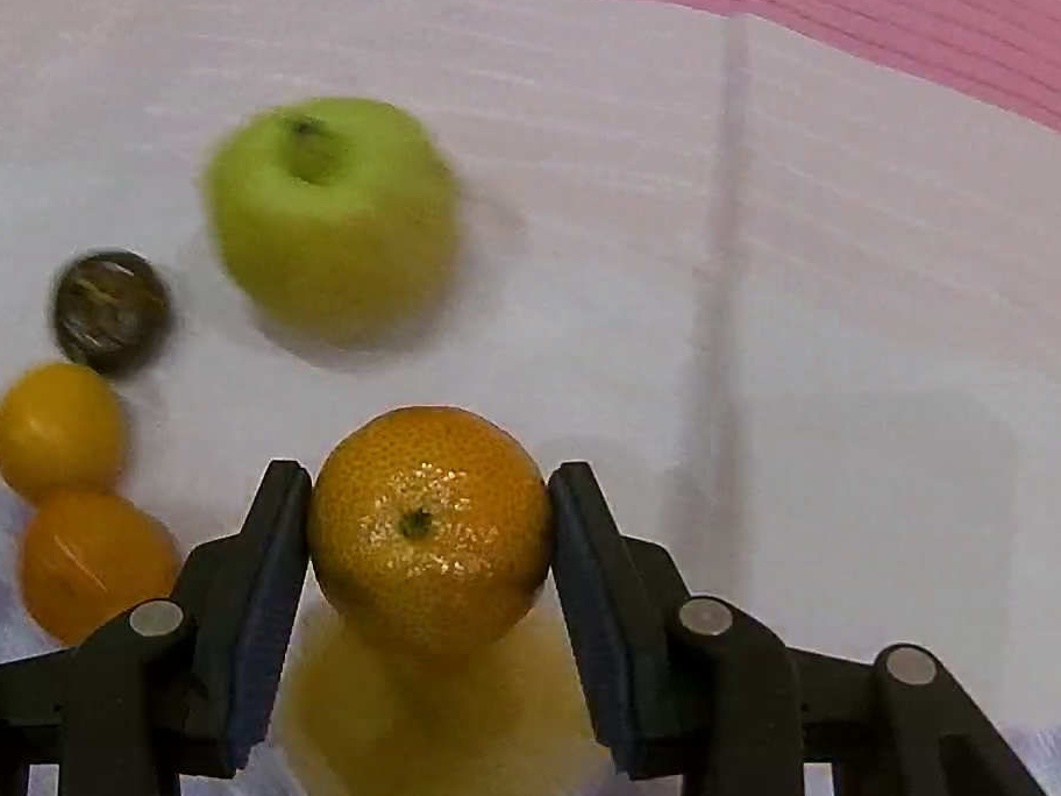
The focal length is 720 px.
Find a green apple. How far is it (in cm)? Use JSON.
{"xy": [330, 199], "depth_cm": 15.6}
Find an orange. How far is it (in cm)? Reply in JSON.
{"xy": [92, 556], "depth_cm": 14.4}
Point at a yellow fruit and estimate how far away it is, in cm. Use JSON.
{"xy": [428, 514], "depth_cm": 10.1}
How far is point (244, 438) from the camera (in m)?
0.189
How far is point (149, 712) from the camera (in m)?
0.062
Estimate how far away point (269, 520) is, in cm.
9.8
